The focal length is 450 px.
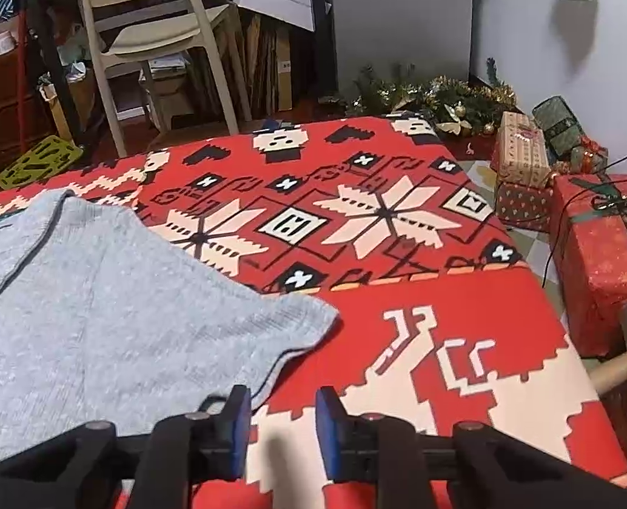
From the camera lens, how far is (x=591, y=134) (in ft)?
3.467

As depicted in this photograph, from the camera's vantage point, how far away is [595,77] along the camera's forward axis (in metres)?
0.973

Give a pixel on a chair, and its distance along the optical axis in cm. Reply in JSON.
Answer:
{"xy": [154, 9], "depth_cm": 151.3}

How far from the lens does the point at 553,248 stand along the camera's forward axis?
82.5 cm

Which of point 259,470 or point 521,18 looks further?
point 521,18

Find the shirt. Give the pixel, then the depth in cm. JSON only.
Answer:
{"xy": [26, 325], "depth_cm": 24.6}

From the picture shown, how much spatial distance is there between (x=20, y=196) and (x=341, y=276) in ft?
1.134

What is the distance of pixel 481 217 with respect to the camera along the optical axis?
0.293m

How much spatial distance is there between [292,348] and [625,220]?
0.769m

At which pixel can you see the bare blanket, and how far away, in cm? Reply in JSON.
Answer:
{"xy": [390, 228], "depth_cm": 29.4}

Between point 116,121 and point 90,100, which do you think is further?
point 90,100

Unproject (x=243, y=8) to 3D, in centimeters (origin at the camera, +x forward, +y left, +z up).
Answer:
(133.8, 21.9, 83.1)

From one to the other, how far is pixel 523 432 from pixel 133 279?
0.787ft

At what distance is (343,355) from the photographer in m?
0.221

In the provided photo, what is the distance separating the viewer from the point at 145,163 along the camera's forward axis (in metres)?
0.393

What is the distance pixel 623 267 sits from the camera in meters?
0.630

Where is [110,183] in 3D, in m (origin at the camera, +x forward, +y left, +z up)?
(0.378, 0.183, 0.067)

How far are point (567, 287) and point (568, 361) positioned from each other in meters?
0.681

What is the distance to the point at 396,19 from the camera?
135.1 centimetres

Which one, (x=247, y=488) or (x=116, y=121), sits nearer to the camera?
(x=247, y=488)
